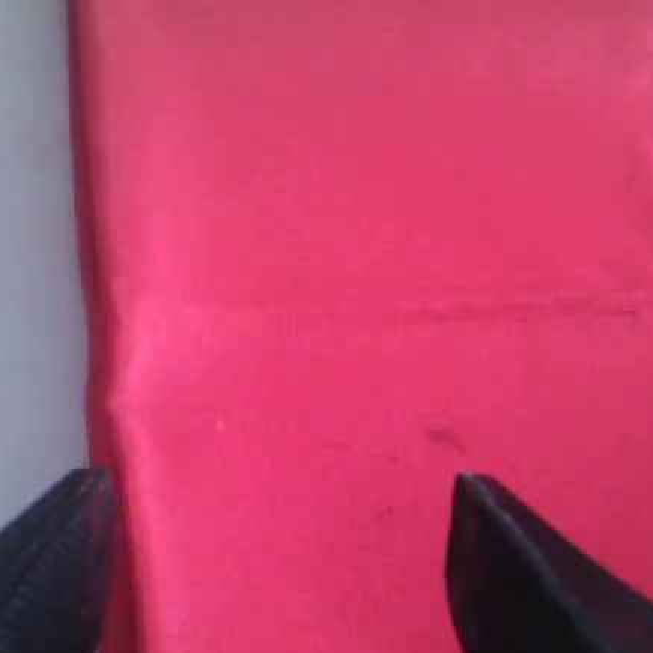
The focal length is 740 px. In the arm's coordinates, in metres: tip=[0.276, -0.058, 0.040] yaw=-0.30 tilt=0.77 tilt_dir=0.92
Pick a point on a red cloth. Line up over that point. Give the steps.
Red cloth: pixel (307, 315)
Where the gripper would land: (205, 548)
Offset right in the image ≈ 0.027 m
Offset up in the image ≈ 0.063 m
Image right, in the arm's axes = (cos(yaw), sin(yaw)) = (cos(-0.30), sin(-0.30)) = (0.955, -0.296)
Image up, in the arm's axes = (-sin(yaw), cos(yaw)) = (0.296, 0.955)
Move = offset right × image right + offset up × image up = 0.027 × (0.955, -0.296) + 0.063 × (0.296, 0.955) = (0.044, 0.052) m
New position = tip + move = (0.276, -0.058) + (0.044, 0.052) = (0.320, -0.006) m
Length of the move = √(0.044² + 0.052²) = 0.068 m
Lined up to begin with (within 0.02 m)? 0.068 ≥ 0.02, so no
